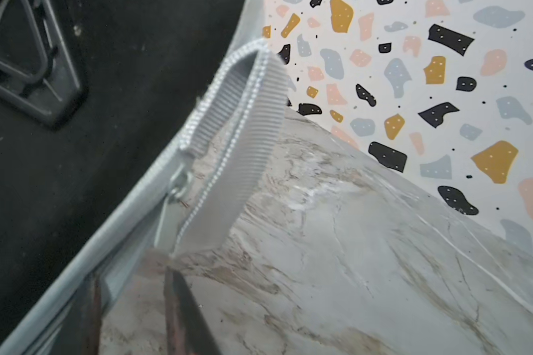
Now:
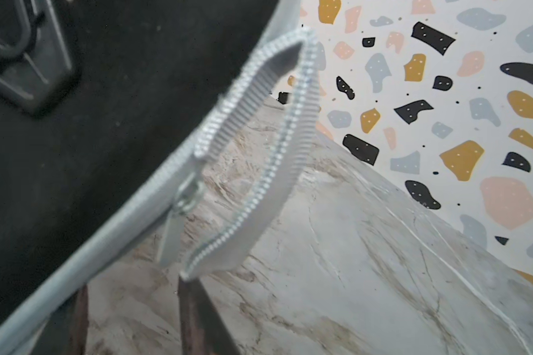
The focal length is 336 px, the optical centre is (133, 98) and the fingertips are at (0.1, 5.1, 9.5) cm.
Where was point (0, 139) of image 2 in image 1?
[27, 150]
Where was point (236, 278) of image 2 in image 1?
[260, 290]
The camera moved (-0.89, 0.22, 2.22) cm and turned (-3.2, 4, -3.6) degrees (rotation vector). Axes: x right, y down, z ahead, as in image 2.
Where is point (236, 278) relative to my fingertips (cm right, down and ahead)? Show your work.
Match in image 1: (260, 290)
Lens distortion: small
Corrected for the turn = (260, 290) rotated by (3.2, -4, 3.6) degrees = (220, 268)
Parallax in x = 220 - 236 = -16 px
Pixels from centre = 220 - 133 = 87 px
Depth = (focal length × move right - pixels from centre × move ahead) / parallax = (336 × (-0.89) - 87 × 2.22) / (-16) = (-299.04 - 193.14) / (-16) = -492.18 / (-16) = 30.8 cm
Right of the camera ≈ 9.5 cm
Down from the camera ≈ 15.4 cm
Offset = (right, down, depth) - fingertips = (9.5, 15.4, 30.8) - (0.1, 5.1, 9.5) = (9.4, 10.3, 21.3) cm
Between the fingers? no
